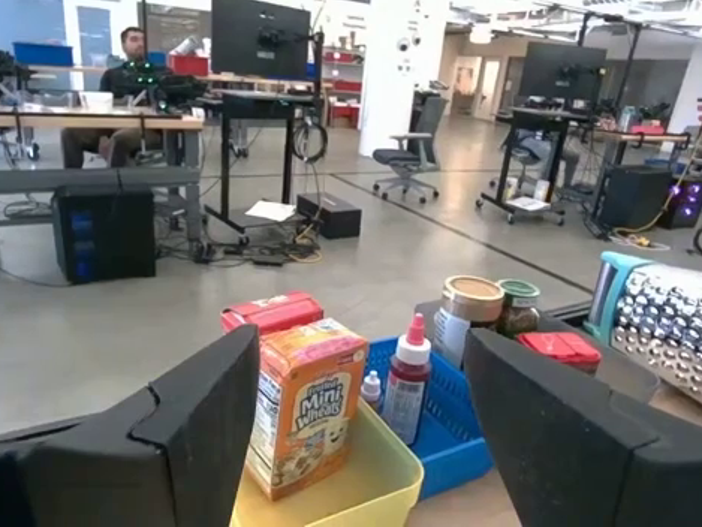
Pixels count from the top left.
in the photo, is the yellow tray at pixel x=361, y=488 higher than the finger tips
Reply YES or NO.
NO
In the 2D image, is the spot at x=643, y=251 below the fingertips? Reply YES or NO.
NO
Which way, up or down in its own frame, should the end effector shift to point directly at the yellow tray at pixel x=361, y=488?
Down
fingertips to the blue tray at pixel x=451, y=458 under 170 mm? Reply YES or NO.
NO
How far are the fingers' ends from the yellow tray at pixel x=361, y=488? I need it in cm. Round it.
31 cm
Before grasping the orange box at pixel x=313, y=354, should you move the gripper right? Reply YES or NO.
NO
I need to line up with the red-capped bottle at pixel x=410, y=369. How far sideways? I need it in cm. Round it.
Right: 6 cm
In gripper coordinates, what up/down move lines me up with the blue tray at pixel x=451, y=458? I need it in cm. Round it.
Down: 20 cm
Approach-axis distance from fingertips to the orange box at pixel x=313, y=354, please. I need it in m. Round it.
0.19 m
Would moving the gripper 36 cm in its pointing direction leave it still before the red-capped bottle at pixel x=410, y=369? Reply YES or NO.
NO
